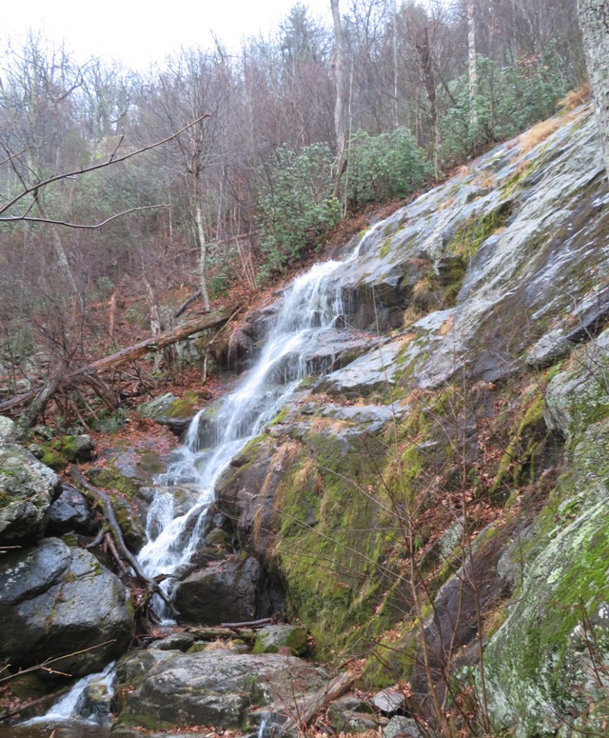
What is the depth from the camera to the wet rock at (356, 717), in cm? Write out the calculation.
Edges: (327, 715), (377, 715)
Real span across the view ~ 37.1 cm
Span in pixels = 377 - 327 = 50 px
Focal length ~ 530 px
Depth = focal length * real span / span in pixels = 530 * 37.1 / 50 = 393.3 cm
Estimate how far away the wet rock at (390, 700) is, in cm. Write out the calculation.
Edges: (372, 701), (406, 701)
Real span across the view ~ 23.9 cm
Span in pixels = 406 - 372 = 34 px
Depth = focal length * real span / span in pixels = 530 * 23.9 / 34 = 372.6 cm
